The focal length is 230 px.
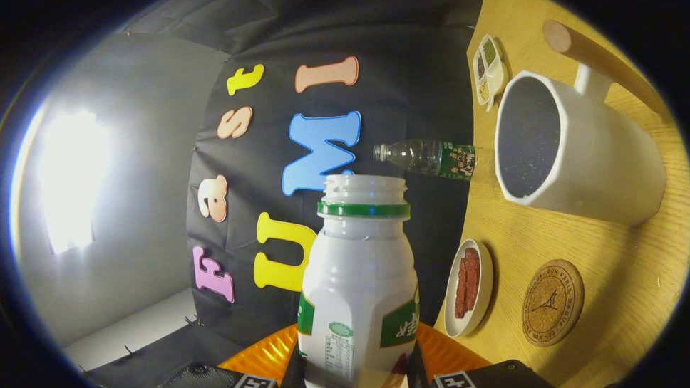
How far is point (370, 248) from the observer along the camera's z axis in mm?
83

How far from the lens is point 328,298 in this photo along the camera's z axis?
79 mm

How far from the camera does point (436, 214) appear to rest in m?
0.67

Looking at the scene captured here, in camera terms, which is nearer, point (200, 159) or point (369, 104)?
point (369, 104)

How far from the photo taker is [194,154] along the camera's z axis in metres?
1.04

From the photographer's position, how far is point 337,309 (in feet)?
0.25

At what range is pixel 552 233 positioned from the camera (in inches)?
6.39

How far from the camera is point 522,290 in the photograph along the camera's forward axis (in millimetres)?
190

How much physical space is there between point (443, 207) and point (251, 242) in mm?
736

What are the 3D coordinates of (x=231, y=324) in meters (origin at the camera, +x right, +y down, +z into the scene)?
(-0.604, 0.732, 0.913)

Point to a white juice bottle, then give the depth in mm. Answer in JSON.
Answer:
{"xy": [358, 297], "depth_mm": 76}

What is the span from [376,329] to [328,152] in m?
0.75

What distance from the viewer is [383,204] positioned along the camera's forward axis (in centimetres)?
8.6

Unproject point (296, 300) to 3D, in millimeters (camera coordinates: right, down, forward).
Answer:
(-193, 465, 801)

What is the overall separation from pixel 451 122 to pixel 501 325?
661 millimetres

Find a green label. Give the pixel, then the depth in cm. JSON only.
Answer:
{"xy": [455, 161], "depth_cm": 32.0}

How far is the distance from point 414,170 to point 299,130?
23.14 inches

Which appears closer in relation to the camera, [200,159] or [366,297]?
[366,297]

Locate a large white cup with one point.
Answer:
(573, 154)

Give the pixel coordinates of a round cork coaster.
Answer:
[552, 302]

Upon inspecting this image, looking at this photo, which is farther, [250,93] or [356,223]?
[250,93]

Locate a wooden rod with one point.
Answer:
[598, 58]

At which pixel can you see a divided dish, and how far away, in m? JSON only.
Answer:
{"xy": [488, 70], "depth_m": 0.360}
